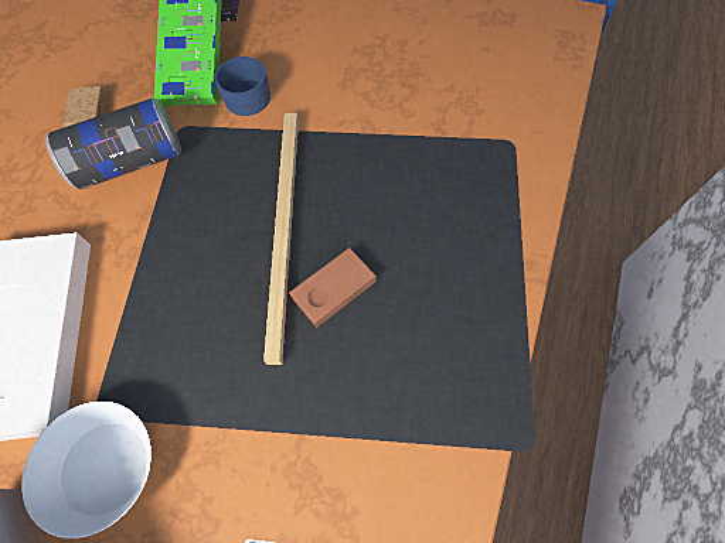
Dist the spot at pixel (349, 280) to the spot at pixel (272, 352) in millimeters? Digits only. 102
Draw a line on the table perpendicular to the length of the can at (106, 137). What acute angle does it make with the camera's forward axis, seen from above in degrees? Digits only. 24
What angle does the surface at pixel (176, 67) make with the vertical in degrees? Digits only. 73
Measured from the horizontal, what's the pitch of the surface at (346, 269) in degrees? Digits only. 0
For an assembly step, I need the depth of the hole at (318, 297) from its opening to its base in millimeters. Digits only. 4
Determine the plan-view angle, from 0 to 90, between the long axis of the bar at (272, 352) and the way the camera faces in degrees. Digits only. 3
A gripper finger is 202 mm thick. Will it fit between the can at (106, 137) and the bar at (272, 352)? No.
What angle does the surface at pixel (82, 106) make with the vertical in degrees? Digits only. 90
